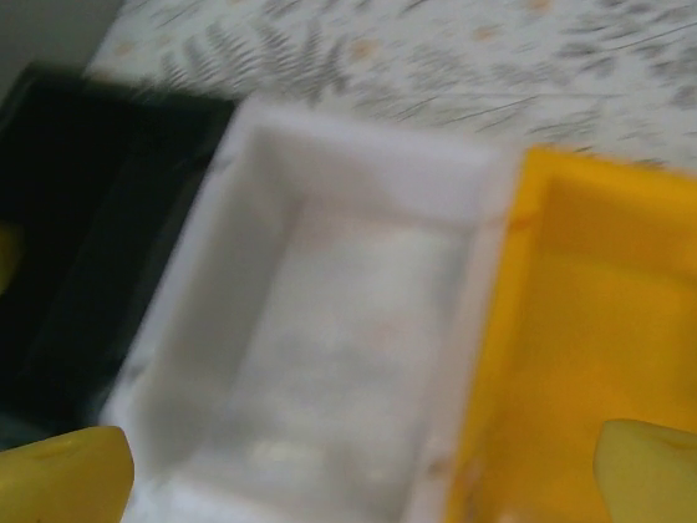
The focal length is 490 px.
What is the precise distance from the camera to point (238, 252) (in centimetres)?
22.3

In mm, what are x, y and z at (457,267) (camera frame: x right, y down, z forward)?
(57, 3, 253)

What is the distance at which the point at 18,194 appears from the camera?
0.242 metres

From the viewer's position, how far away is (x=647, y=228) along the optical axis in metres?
0.201

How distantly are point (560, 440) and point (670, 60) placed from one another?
227 millimetres

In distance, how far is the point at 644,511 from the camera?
7.9 cm

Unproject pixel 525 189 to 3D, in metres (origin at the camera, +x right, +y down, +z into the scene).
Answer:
(0.066, -0.027, 0.180)

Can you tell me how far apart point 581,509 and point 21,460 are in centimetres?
21.5

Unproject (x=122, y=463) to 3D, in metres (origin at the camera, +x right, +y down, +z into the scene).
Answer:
(-0.043, 0.039, 0.092)

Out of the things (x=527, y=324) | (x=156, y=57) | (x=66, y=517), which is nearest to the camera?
(x=66, y=517)

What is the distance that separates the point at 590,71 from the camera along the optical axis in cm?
28.3

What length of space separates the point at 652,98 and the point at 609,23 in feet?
0.197

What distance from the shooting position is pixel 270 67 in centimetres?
32.1

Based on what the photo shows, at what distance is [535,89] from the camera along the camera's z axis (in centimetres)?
28.5

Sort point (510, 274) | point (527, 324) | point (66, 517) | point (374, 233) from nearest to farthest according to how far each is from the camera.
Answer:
1. point (66, 517)
2. point (510, 274)
3. point (527, 324)
4. point (374, 233)

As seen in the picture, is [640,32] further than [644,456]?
Yes

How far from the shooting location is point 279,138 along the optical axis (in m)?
0.219

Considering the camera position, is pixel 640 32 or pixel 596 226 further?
pixel 640 32

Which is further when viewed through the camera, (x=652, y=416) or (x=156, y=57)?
(x=156, y=57)

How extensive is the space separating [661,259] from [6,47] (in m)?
0.390

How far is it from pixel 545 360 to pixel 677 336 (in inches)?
2.45

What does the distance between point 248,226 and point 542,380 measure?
156mm

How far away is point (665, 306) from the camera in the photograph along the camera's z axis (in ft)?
0.751
